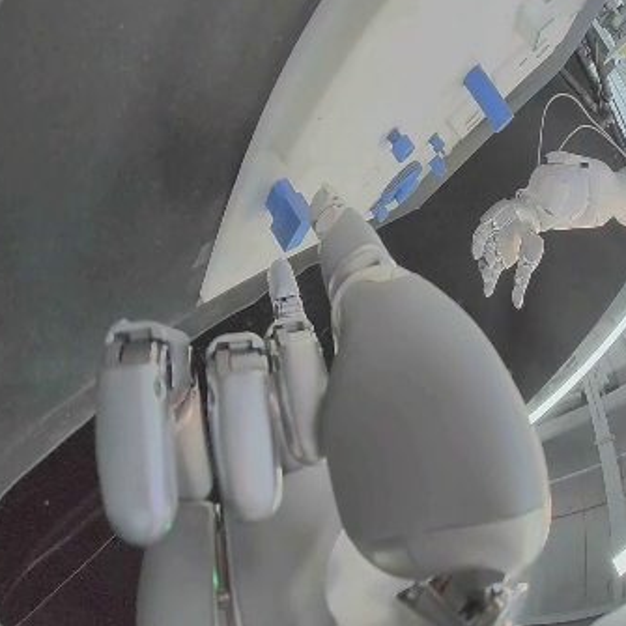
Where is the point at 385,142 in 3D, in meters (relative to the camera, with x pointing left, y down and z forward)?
(-0.045, -0.088, 0.144)

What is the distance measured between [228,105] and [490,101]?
6.20 inches

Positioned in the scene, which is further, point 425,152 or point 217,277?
point 425,152

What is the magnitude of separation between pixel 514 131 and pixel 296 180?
3.023 ft

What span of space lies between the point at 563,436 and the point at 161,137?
359.6 cm

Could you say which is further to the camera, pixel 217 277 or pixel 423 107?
pixel 217 277

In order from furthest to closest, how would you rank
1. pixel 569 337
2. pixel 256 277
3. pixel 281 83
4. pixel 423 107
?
pixel 569 337 → pixel 256 277 → pixel 423 107 → pixel 281 83

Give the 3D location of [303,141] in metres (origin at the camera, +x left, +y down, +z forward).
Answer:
(0.005, -0.055, 0.092)

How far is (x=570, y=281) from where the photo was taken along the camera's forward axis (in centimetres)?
82.2

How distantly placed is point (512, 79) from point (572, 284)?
4.060ft

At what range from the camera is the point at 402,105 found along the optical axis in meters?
0.11

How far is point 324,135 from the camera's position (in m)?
0.10

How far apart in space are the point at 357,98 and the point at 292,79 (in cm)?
2.8

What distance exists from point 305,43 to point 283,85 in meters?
0.01

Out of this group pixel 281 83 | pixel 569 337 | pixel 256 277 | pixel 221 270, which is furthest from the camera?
pixel 569 337

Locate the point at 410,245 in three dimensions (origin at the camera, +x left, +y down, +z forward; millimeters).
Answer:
(-390, -221, 956)

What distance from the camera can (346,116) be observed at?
0.09 m

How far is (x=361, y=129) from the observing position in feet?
0.36

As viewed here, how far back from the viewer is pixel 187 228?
115 mm

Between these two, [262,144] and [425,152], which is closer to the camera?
[262,144]

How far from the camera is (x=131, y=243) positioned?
92mm

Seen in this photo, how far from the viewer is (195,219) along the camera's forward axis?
11.4cm

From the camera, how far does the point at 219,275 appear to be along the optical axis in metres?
0.17
